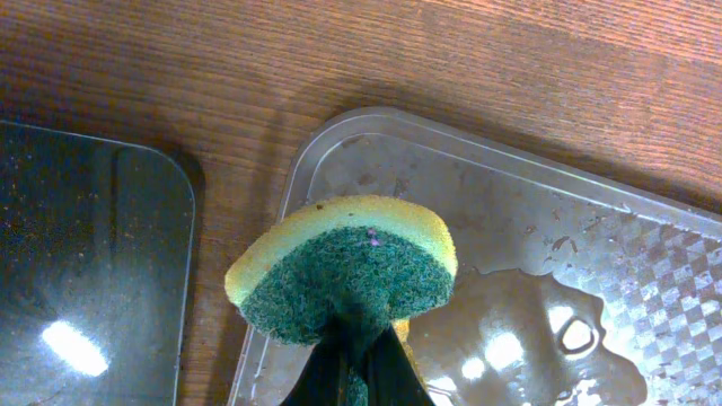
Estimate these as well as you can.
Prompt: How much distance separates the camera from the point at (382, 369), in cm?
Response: Approximately 6.5 centimeters.

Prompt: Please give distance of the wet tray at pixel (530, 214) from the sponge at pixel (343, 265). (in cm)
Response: Approximately 18.4 centimeters.

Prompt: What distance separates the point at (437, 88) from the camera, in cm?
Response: Approximately 20.5 centimeters.

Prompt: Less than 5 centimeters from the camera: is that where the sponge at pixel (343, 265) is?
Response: Nope.

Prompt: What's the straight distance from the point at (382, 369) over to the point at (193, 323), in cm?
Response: Approximately 20.3 centimeters.

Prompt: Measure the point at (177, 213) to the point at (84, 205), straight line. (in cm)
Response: Approximately 5.0 centimeters.

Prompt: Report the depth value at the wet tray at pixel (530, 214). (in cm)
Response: Approximately 23.1 centimeters.

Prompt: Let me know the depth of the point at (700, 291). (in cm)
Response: Approximately 26.1 centimeters.

